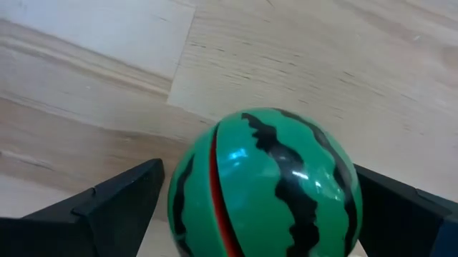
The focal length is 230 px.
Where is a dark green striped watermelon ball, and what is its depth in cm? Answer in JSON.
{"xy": [265, 188], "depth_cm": 6.2}
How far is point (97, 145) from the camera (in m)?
0.11
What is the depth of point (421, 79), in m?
0.11
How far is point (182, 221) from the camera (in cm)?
6.9
